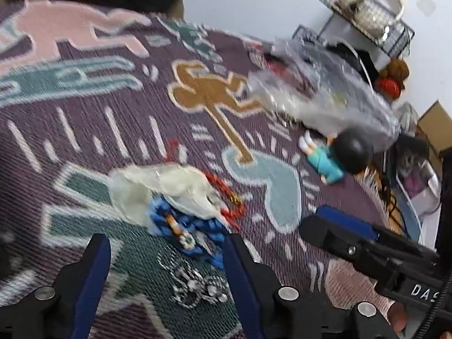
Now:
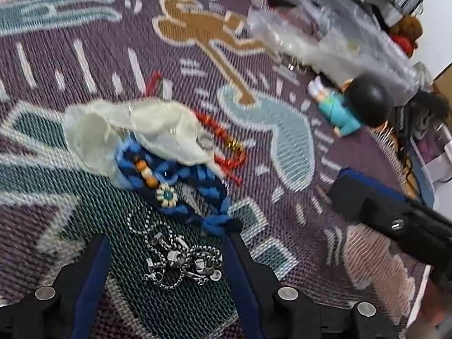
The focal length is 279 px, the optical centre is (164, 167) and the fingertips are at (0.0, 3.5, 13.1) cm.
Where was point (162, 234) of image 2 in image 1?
[183, 268]
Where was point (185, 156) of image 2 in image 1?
[200, 212]
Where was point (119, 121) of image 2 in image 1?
[153, 186]
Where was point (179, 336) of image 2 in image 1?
out of view
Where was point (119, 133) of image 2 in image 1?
[154, 195]
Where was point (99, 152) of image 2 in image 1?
[138, 208]
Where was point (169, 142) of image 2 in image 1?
[188, 201]
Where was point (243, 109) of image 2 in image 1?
[243, 167]
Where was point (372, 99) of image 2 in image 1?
[354, 151]
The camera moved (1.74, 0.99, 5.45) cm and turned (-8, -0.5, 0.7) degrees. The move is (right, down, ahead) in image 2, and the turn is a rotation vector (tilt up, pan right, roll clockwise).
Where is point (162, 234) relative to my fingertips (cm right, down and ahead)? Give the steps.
Same point in image 1: (183, 268)
Lens distortion: small
Without the rotation = (183, 268) rotated by (8, 0.5, -0.7) degrees = (186, 226)
Disparity in x = 186 - 162 = 24 px
Pixels from centre = 186 - 164 = 22 px
Depth = (focal length × move right - pixels from centre × move ahead) / disparity = (279 × 1.74 - 22 × 5.45) / 24 = (485.46 - 119.9) / 24 = 365.56 / 24 = 15.2 cm
Right of the camera ≈ -0.1 cm
Down from the camera ≈ 3.8 cm
From the fingertips = (right, down, depth) - fingertips = (-0.1, 3.8, 15.2) - (0.0, 3.5, 13.1) = (-0.1, 0.3, 2.1) cm
Would closing now pinch that exact spot? no
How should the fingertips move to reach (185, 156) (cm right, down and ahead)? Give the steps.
Same point in image 1: (200, 212)
Lens distortion: small
Without the rotation = (200, 212) rotated by (8, 0.5, -0.7) degrees = (202, 172)
Disparity in x = 202 - 185 = 17 px
Pixels from centre = 202 - 164 = 38 px
Depth = (focal length × move right - pixels from centre × move ahead) / disparity = (279 × 1.74 - 38 × 5.45) / 17 = (485.46 - 207.1) / 17 = 278.36 / 17 = 16.4 cm
Right of the camera = (x - centre x) × depth / focal length = (185 - 164) × 16.4 / 279 = 1.2 cm
Down from the camera = (y - centre y) × depth / focal length = (156 - 167) × 16.4 / 279 = -0.6 cm
From the fingertips = (right, down, depth) - fingertips = (1.2, -0.6, 16.4) - (0.0, 3.5, 13.1) = (1.2, -4.1, 3.3) cm
Would closing now pinch that exact spot? no
